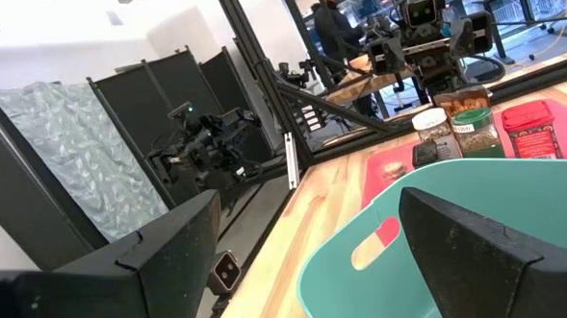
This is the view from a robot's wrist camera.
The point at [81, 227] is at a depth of 2.06 m.
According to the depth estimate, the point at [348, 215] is 0.51 m from the camera.
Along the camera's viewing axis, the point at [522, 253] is 0.06 m out.
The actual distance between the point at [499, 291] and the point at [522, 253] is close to 0.01 m.
